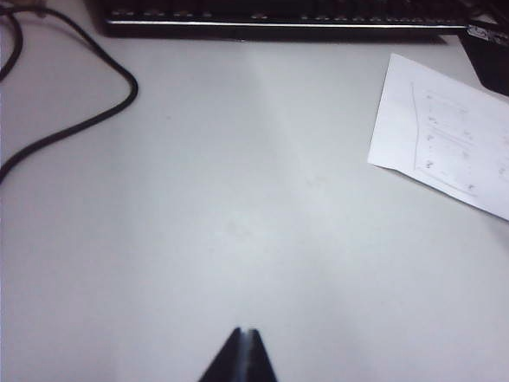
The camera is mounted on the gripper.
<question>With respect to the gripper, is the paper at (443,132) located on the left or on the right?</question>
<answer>Right.</answer>
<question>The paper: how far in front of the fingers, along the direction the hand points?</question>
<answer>Approximately 27.3 centimetres.</answer>
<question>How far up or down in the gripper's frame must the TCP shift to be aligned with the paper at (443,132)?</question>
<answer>6.0 centimetres down.</answer>
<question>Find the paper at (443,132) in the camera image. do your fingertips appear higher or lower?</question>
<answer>Lower.</answer>
